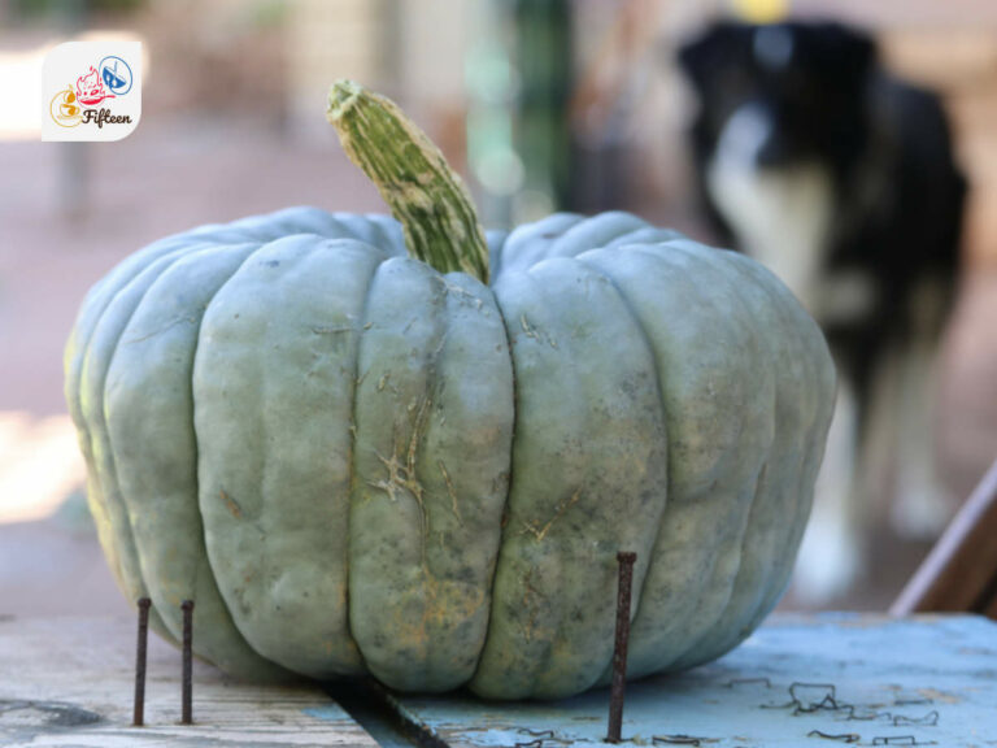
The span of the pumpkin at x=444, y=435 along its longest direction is three hundred twenty-nine millimetres.
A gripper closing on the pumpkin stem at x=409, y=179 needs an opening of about thirty-three millimetres.
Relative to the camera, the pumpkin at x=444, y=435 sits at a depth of nine hundred ninety-four millimetres.
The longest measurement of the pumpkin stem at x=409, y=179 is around one hundred sixteen millimetres.
